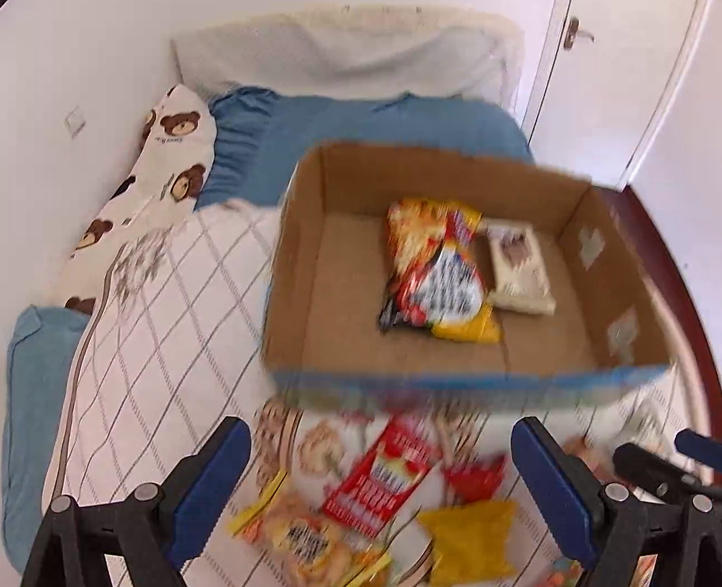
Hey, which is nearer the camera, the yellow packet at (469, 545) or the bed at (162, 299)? yellow packet
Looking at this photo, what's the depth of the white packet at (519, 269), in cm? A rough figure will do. 35
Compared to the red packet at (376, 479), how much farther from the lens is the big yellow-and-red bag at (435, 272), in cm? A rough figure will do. 6
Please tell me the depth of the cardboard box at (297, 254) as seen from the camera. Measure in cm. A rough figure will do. 30
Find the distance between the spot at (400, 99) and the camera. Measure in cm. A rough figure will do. 133
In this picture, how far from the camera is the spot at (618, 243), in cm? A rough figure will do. 31
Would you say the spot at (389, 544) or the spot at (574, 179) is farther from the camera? spot at (574, 179)
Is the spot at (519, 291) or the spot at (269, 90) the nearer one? spot at (519, 291)
